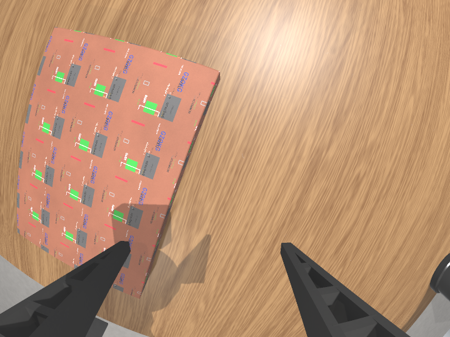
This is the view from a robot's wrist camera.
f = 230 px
TCP centering move for the box @ (107, 148) (centimeters): 9.3 left, 3.5 up
the box @ (107, 148) distance from viewpoint (centimeters): 18.6
wrist-cam end effector alignment to the spot at (219, 274) (centimeters): 0.3 right, 12.2 down
vertical aim offset for the spot at (4, 28), gripper frame (centimeters): 22.1 up
the spot at (32, 225) observed depth (centimeters): 20.1
jaw tips to the spot at (219, 274) forward along the gripper's axis (centimeters): 14.0
remaining fingertip advance to the spot at (4, 28) (centimeters): 13.4
lateral correction for the spot at (32, 225): left
